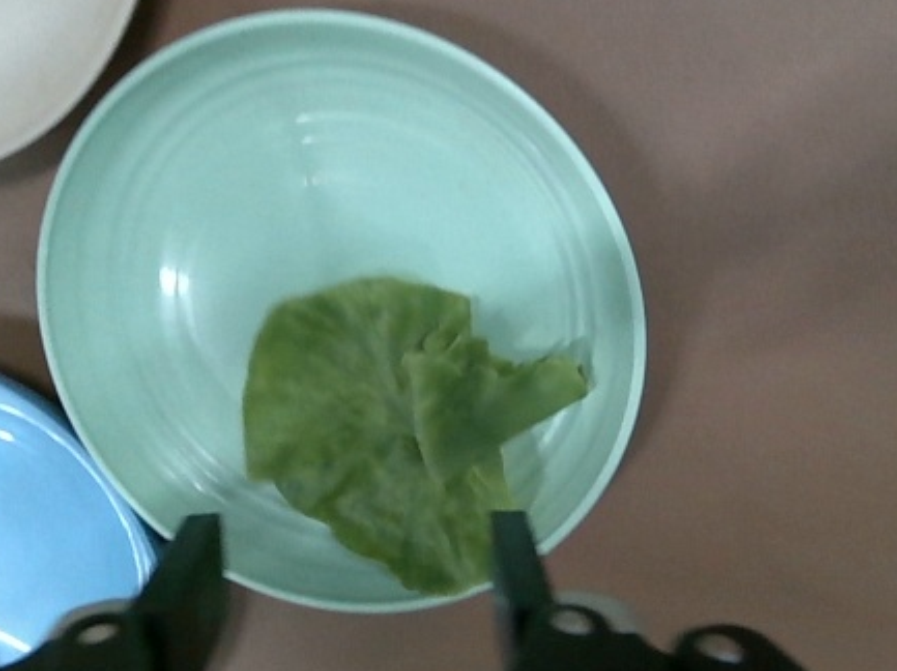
- How far from the tips of my gripper is the mint plate @ (340, 148)? Roughly is fine.
- roughly 5 in
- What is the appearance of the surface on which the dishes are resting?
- The dishes are resting on a plain, brownish surface.
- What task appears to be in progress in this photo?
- A gripper appears to be picking up or placing a leaf on a plate.
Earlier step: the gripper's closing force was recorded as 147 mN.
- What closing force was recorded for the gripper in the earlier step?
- The recorded closing force was 147 mN.
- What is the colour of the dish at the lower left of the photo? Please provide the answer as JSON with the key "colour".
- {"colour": "blue"}
